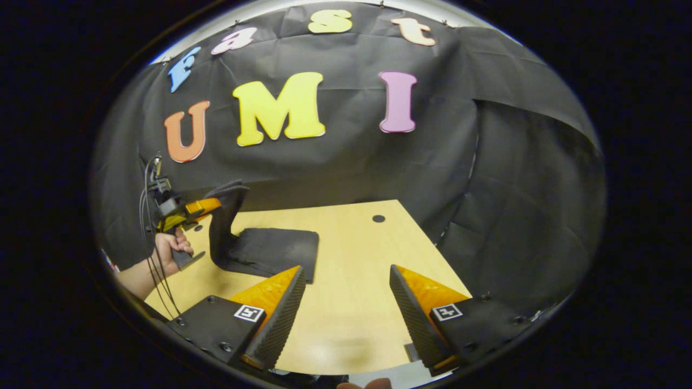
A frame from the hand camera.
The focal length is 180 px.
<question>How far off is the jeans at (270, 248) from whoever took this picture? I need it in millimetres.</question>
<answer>About 511mm.</answer>
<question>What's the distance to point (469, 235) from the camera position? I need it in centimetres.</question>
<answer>About 81.0cm.</answer>
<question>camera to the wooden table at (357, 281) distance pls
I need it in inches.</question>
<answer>About 16.6in.</answer>
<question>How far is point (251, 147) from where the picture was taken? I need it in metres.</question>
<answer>About 0.573m.</answer>
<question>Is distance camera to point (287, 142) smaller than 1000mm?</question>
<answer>Yes.</answer>
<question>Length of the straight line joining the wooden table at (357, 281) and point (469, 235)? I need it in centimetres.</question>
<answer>About 79.2cm.</answer>
